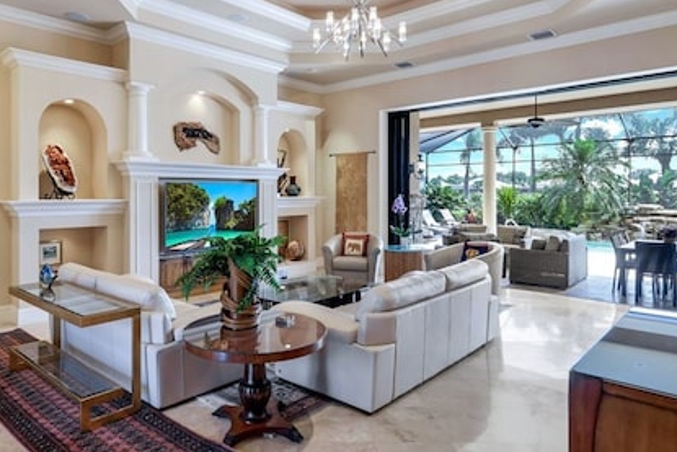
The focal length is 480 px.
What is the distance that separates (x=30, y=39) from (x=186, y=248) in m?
3.08

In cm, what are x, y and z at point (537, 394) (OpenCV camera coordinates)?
(140, 120, 371)

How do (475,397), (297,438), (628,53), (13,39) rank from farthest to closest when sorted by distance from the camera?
1. (628,53)
2. (13,39)
3. (475,397)
4. (297,438)

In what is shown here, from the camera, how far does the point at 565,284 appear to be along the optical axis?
293 inches

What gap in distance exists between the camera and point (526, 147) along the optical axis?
14038mm

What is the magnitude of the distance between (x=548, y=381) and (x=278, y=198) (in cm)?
481

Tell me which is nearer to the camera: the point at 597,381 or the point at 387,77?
the point at 597,381

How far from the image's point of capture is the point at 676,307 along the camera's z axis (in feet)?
21.3

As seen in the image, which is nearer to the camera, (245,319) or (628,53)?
(245,319)

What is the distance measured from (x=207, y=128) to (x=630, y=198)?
11.0m

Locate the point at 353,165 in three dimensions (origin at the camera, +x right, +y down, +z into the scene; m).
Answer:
(0.21, -1.06, 8.38)

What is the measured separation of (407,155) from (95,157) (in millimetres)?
4965

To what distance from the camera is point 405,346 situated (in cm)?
341

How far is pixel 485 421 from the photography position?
10.6 feet

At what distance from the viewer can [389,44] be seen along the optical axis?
22.9 ft

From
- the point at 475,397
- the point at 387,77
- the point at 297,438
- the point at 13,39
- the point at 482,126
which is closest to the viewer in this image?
the point at 297,438

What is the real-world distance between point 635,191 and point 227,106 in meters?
10.8

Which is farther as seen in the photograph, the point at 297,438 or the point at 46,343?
the point at 46,343

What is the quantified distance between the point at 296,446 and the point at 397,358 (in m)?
0.92

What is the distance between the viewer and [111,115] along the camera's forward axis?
17.7ft

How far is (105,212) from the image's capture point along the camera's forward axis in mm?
5373

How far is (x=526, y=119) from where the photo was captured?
1118cm

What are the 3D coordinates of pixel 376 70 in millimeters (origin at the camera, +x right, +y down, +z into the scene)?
(568, -2530, 7813)
